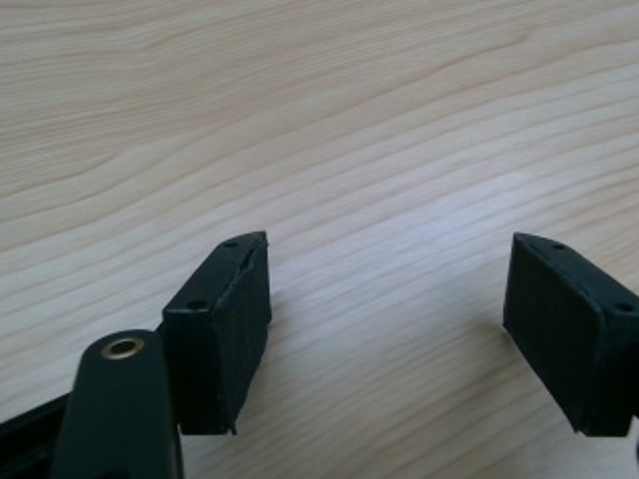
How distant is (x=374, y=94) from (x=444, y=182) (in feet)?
0.141

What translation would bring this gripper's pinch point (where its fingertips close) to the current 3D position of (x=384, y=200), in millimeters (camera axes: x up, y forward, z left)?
(19, 14, -2)

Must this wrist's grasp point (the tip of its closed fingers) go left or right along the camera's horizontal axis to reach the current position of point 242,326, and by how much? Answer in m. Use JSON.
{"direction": "left", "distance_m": 0.030}

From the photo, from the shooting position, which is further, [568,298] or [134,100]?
[134,100]

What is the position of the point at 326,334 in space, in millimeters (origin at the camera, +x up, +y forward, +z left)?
(-23, 107, -2)

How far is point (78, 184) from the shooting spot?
0.429ft

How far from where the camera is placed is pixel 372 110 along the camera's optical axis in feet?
0.480

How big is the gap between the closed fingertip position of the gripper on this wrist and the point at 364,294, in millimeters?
9

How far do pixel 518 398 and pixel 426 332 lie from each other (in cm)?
2.6

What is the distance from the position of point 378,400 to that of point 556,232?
0.232 ft

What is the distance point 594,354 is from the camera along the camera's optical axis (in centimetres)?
6.2

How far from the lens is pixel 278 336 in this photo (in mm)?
107

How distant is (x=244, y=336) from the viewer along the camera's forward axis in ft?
0.258

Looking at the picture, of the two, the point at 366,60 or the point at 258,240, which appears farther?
the point at 366,60

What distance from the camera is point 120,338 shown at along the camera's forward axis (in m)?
0.068

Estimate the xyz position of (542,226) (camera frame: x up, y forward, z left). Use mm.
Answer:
(4, 122, -65)

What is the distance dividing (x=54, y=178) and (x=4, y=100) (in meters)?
0.042

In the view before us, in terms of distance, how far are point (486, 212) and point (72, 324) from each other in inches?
4.48

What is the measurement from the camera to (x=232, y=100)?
149 millimetres

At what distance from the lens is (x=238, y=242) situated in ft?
0.293

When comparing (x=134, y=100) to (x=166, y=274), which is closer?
(x=166, y=274)

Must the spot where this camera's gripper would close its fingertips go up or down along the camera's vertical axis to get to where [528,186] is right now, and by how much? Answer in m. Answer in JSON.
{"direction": "up", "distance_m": 0.024}

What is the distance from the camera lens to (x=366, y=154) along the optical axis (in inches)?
5.37

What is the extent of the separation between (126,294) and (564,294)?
0.100 m

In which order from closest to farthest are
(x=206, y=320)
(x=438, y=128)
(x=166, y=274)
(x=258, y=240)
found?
(x=206, y=320) → (x=258, y=240) → (x=166, y=274) → (x=438, y=128)

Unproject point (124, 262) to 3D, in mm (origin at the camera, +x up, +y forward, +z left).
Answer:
(-6, 118, 51)

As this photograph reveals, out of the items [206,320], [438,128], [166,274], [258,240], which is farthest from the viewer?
[438,128]
